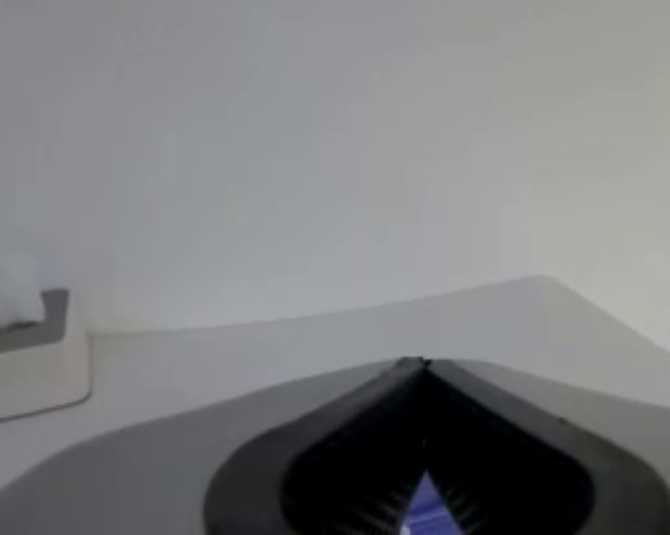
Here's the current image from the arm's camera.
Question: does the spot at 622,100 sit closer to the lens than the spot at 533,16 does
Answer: no

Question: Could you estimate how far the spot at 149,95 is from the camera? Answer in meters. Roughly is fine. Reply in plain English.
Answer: From the viewpoint of this photo, the spot at 149,95 is 0.36 metres away.

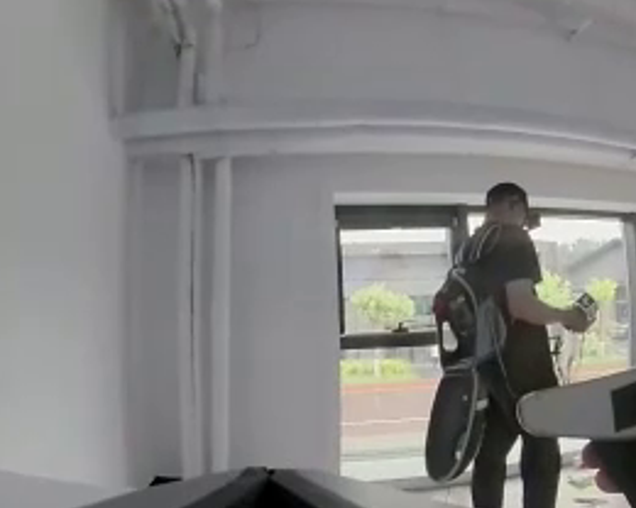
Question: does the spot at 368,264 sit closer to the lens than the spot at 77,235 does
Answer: no

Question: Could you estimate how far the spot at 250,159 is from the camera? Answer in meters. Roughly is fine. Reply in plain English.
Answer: From the viewpoint of this photo, the spot at 250,159 is 2.08 metres away.

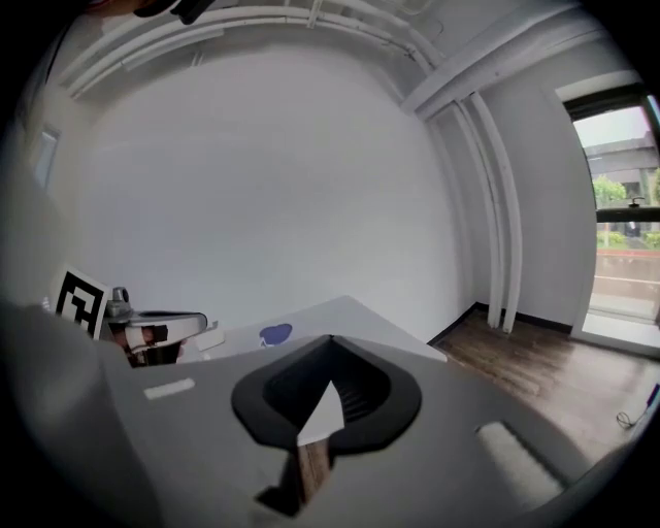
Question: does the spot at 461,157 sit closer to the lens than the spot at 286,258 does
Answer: no

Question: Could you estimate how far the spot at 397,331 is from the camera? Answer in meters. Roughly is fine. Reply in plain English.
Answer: From the viewpoint of this photo, the spot at 397,331 is 0.42 metres away.

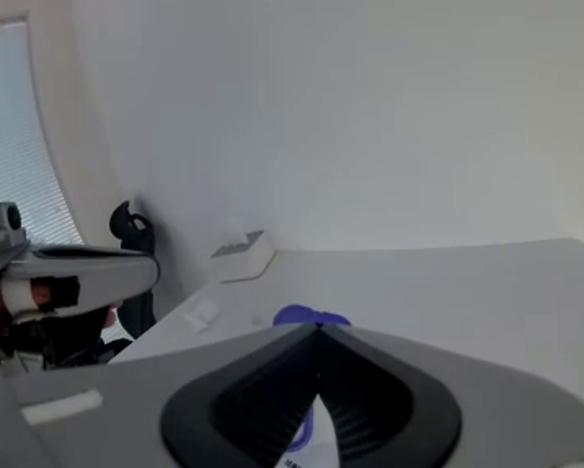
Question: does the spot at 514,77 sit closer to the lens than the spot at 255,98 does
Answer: yes

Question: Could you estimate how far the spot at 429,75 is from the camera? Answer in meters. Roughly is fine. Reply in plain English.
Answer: From the viewpoint of this photo, the spot at 429,75 is 0.28 metres away.

